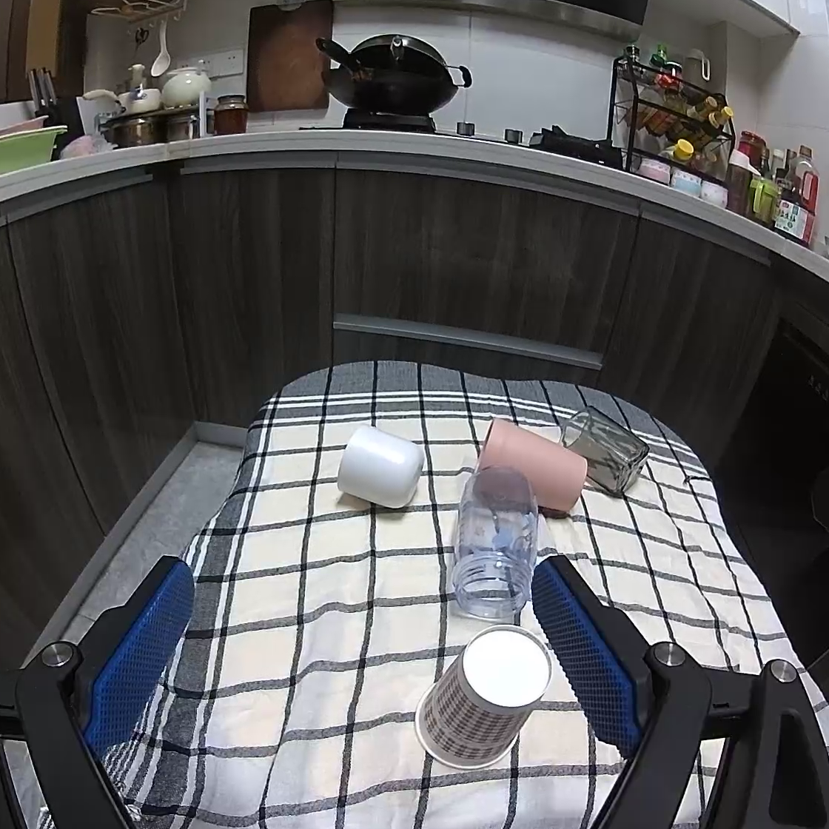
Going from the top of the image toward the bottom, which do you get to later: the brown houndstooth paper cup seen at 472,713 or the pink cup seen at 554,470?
the brown houndstooth paper cup
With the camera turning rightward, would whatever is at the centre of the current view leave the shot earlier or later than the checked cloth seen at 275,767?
later
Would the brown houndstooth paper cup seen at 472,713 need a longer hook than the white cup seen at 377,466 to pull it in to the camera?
no
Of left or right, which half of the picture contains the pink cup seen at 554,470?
right
